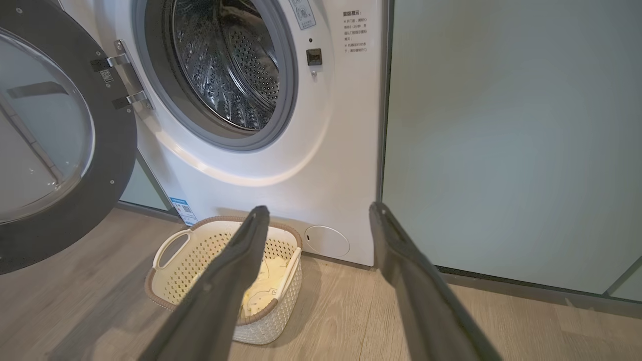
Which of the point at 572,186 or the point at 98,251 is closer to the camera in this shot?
the point at 572,186

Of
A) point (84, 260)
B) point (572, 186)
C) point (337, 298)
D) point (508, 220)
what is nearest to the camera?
point (572, 186)

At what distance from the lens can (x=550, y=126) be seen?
0.971 feet

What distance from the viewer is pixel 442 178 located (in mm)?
388

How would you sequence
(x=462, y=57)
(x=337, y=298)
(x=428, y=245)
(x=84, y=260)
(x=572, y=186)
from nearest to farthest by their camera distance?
(x=462, y=57) < (x=572, y=186) < (x=428, y=245) < (x=337, y=298) < (x=84, y=260)

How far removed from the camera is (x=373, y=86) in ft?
1.106

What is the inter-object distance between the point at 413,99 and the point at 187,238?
576 millimetres

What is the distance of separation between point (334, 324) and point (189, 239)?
38.0cm

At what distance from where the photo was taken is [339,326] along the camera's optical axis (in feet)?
1.673

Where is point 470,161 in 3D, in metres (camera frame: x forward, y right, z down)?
(0.357, 0.223, -0.028)

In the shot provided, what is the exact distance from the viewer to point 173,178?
648 mm

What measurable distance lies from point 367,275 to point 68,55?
2.401 ft

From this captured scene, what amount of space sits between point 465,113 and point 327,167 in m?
0.229

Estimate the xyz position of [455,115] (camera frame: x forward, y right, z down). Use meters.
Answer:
(0.327, 0.184, -0.087)

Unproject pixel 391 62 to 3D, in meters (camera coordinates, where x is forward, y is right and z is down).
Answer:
(0.316, 0.095, -0.153)

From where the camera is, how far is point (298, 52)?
361 mm

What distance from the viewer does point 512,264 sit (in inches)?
17.63

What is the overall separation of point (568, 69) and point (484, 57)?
0.090 meters

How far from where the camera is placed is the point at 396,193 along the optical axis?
0.434 meters

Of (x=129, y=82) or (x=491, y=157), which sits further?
(x=129, y=82)

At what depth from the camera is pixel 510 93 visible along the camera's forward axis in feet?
0.951

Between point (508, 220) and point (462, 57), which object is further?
point (508, 220)

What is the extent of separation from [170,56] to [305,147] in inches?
13.69
